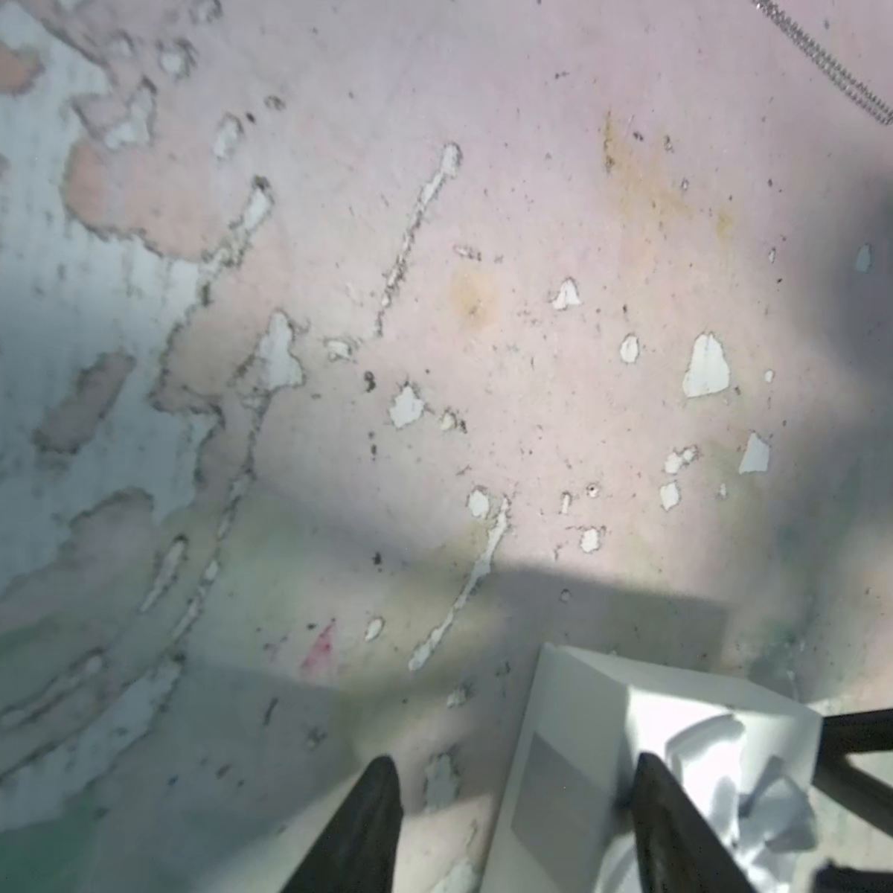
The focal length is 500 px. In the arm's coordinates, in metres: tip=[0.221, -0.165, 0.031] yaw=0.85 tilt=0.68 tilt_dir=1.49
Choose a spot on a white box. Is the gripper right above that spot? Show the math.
White box: at (606, 711)
Going straight down, the gripper lands at: (468, 716)
Gap right in the image ~ 0.019 m
Gap up in the image ~ 0.006 m
Image right, in the arm's axes = (cos(yaw), sin(yaw)) = (cos(0.85), sin(0.85)) = (0.660, 0.751)
Image up, in the arm's axes = (-sin(yaw), cos(yaw)) = (-0.751, 0.660)
Move = gap right * image right + gap up * image up = 0.019 * (0.660, 0.751) + 0.006 * (-0.751, 0.660) = (0.008, 0.018) m
Goal = tip + move = (0.221, -0.165) + (0.008, 0.018) = (0.229, -0.147) m
Length of the move = sqrt(0.008**2 + 0.018**2) = 0.01970 m
Lined up (within 0.02 m)? 0.01970 < 0.02, so yes
